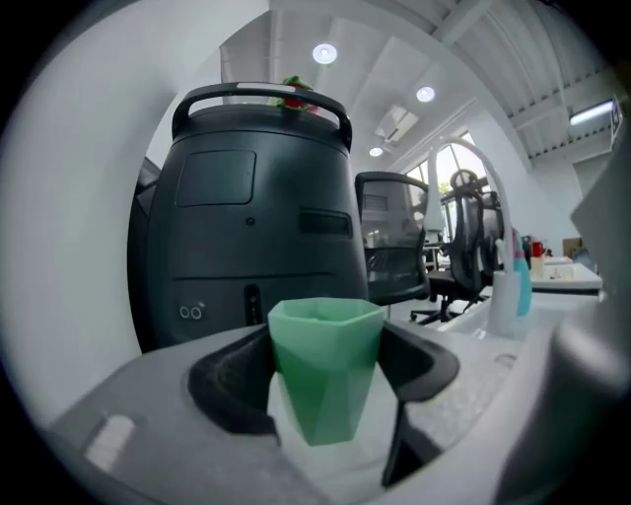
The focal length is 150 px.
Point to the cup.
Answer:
[324, 371]

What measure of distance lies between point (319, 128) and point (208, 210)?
0.342 m

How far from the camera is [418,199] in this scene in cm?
67.7

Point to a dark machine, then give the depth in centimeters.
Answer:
[257,217], 25.4 centimeters

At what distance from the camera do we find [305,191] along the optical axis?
29.2 cm

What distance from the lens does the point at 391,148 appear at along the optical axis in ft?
17.628

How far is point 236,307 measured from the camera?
22.4cm

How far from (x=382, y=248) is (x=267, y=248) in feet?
1.974

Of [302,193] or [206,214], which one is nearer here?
[206,214]

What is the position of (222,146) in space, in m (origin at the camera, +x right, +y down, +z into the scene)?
(-0.209, -0.222, 0.245)

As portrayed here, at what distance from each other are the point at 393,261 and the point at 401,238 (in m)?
0.134

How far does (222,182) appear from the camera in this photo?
240mm

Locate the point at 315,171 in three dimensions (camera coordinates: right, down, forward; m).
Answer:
(-0.010, -0.177, 0.309)

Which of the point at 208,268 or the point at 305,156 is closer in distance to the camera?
the point at 208,268

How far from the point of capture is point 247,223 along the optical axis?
0.247 metres

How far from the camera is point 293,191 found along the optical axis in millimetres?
283

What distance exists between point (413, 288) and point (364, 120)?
22.003 feet

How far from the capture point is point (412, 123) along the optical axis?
398.2 cm
